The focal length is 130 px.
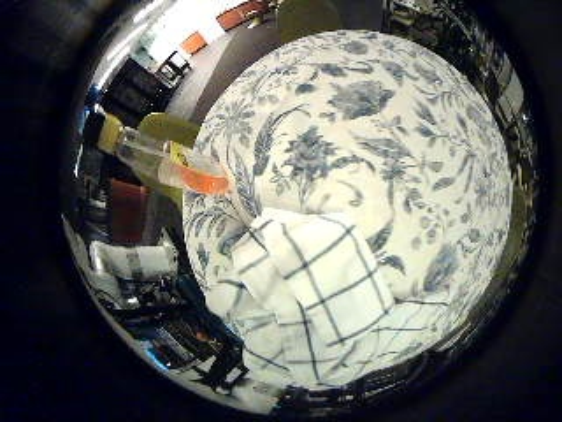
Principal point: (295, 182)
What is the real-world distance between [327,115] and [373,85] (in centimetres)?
11.5

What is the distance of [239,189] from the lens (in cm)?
19.6

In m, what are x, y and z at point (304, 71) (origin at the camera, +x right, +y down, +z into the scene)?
(0.011, -0.212, 0.223)

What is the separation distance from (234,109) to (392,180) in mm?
308

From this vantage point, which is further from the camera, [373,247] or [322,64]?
[322,64]

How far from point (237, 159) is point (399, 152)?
25.2 centimetres

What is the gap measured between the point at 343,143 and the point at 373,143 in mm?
44

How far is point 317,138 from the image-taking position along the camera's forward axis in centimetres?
18.8

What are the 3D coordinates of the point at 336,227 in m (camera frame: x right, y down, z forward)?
(0.039, 0.053, 0.129)

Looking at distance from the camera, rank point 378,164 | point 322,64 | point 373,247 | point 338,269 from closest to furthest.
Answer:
point 338,269
point 373,247
point 378,164
point 322,64

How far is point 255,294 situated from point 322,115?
0.774 ft

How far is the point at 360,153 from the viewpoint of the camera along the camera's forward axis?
17.0 cm

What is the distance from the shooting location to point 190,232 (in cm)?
20.0

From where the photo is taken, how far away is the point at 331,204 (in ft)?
0.537

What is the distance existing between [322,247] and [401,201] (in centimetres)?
12.2

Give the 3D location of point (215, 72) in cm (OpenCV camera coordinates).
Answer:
(-160.2, -196.5, 181.1)

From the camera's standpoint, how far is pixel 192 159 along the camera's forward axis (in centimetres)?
15.7

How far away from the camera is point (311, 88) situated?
0.210 m

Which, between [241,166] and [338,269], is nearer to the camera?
[338,269]

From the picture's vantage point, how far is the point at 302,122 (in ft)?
0.649

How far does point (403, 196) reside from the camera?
0.479 ft

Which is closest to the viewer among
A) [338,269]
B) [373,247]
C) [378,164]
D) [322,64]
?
[338,269]

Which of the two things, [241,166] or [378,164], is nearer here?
[378,164]
